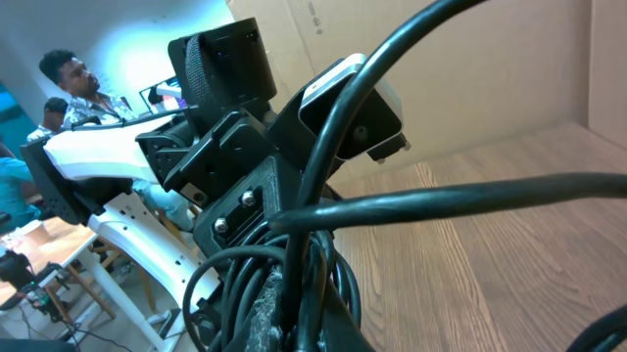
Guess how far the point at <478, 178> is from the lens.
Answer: 29.8in.
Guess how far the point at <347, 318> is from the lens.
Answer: 2.6in.
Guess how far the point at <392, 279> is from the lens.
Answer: 23.0in.
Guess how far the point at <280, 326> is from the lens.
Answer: 2.5in.
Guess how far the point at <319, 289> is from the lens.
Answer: 3.0in.
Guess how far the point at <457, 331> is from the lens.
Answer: 18.0in.
